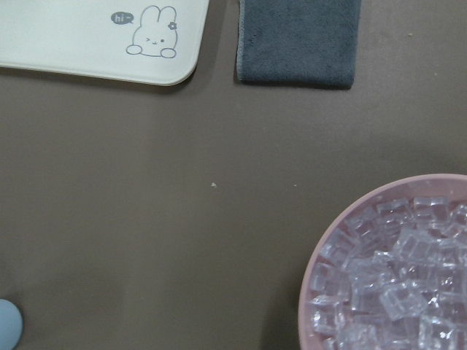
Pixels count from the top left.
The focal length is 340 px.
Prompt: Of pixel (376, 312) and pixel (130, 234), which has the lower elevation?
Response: Pixel (130, 234).

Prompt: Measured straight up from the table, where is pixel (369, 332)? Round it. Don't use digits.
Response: Five centimetres.

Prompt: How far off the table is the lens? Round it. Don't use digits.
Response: Thirty-five centimetres.

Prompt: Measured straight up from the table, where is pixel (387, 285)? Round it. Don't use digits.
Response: Five centimetres.

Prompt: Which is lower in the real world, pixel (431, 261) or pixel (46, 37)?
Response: Pixel (46, 37).

